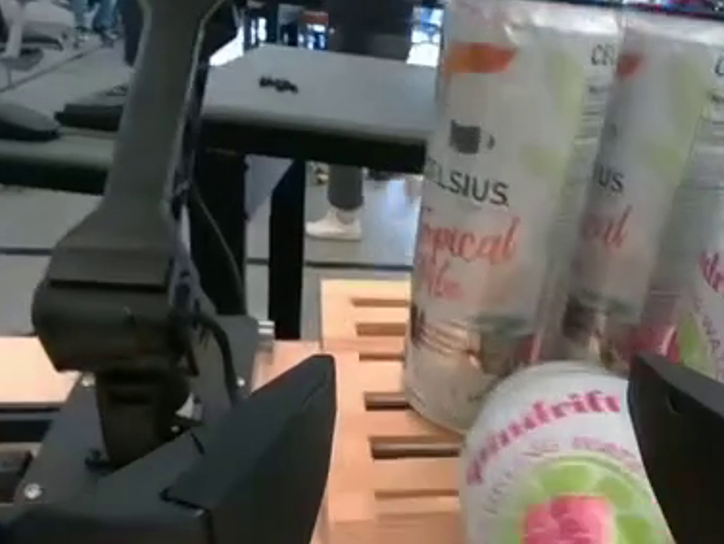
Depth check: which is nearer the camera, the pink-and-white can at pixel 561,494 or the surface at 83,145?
the pink-and-white can at pixel 561,494
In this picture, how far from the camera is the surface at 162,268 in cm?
approximately 35.5 centimeters
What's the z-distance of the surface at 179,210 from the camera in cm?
approximately 41.0 centimeters
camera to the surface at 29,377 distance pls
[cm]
approximately 51.8 centimeters
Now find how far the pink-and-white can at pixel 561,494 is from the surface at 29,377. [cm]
approximately 49.5 centimeters
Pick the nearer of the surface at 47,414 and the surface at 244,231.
the surface at 47,414
